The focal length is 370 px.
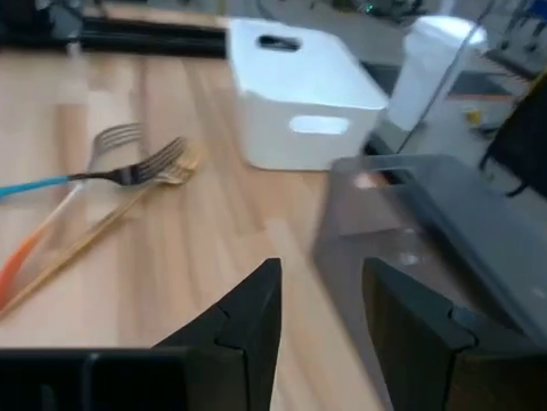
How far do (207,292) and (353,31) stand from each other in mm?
3573

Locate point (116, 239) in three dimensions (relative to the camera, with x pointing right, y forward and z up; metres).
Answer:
(-0.118, 0.284, -0.025)

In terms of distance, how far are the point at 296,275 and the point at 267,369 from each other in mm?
213

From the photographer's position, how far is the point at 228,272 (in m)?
0.280

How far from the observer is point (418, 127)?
2.210 metres

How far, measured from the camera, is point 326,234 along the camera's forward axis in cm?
27.1

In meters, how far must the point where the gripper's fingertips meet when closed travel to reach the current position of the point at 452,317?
0.045

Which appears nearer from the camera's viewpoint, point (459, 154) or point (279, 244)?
point (279, 244)

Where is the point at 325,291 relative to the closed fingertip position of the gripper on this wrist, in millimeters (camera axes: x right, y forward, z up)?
(24, 175, -48)

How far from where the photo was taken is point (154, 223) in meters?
0.303

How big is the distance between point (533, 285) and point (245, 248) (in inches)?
8.71

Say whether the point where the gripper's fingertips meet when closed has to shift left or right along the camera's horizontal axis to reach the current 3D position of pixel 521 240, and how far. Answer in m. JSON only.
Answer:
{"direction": "right", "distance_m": 0.173}

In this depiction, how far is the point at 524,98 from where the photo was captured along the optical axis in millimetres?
1822

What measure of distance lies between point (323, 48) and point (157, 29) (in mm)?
240

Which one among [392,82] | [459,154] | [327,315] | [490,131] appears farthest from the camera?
[392,82]

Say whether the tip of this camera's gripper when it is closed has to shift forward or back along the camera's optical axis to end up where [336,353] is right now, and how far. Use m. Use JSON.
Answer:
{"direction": "forward", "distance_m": 0.140}

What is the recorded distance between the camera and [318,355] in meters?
0.245

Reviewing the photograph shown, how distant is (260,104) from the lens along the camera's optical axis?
328mm

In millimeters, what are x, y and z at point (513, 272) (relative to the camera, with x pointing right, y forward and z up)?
(188, 278, -52)

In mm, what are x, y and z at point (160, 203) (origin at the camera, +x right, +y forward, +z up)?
(-96, 319, 1)

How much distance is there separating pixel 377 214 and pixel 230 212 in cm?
13.7

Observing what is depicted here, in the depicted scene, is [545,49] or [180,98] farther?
[545,49]

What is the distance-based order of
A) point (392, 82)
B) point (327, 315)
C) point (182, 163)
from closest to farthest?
point (327, 315), point (182, 163), point (392, 82)

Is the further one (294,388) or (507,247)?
(507,247)

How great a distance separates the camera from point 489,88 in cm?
289.2

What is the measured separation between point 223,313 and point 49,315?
0.700 ft

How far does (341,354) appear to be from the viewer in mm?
248
